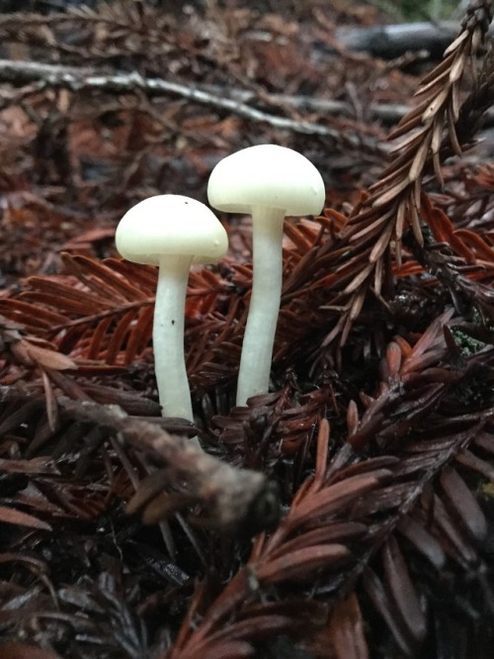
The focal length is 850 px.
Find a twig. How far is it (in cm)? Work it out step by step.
Position in the image: (188, 469)
Edge pixels: (59, 398), (271, 522)
Apparent size = √((271 - 59)² + (522 - 398)²) = 246 px
Physical size ≈ 3.8 cm
Distance = focal length · physical size / apparent size = 850 · 3.8 / 246 = 13.1 cm
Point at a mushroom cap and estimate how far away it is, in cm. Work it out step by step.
Position in the image: (267, 181)
Edge pixels: (209, 179), (323, 184)
Apparent size = √((323 - 209)² + (184 - 179)²) = 114 px
Physical size ≈ 2.4 cm
Distance = focal length · physical size / apparent size = 850 · 2.4 / 114 = 17.9 cm
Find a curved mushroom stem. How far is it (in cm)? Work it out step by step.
Position in the image: (262, 304)
Edge pixels: (242, 405), (272, 209)
Apparent size = √((272 - 242)² + (405 - 209)²) = 198 px
Physical size ≈ 4.5 cm
Distance = focal length · physical size / apparent size = 850 · 4.5 / 198 = 19.3 cm
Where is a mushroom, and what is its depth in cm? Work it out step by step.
Position in the image: (269, 208)
Edge pixels: (245, 404), (269, 144)
Apparent size = √((269 - 245)² + (404 - 144)²) = 261 px
Physical size ≈ 5.6 cm
Distance = focal length · physical size / apparent size = 850 · 5.6 / 261 = 18.2 cm
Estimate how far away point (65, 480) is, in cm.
16.9
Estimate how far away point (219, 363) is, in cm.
20.9
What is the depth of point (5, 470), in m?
0.17
